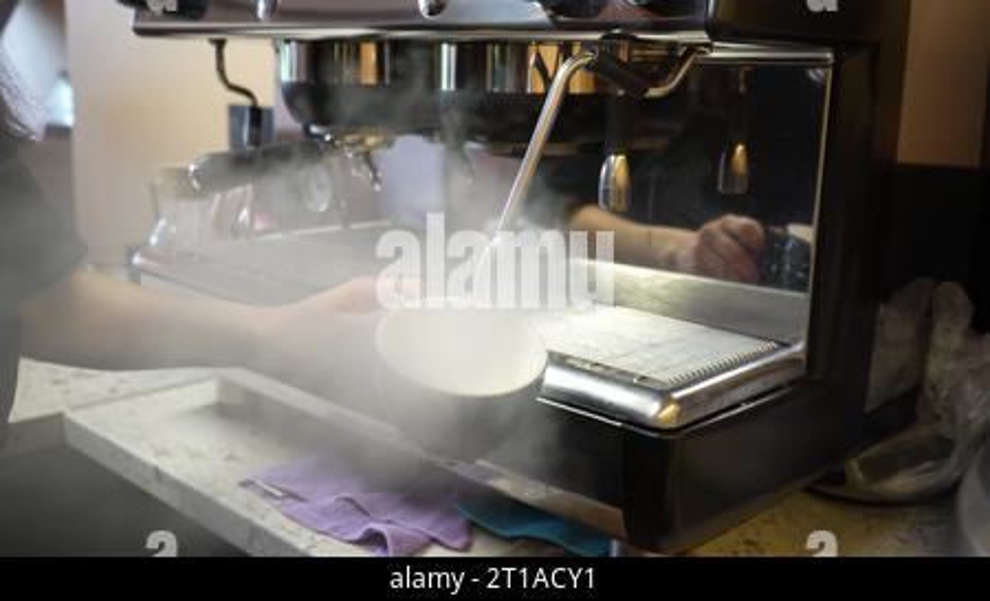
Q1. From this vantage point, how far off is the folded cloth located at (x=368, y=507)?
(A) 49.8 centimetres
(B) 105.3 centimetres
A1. B

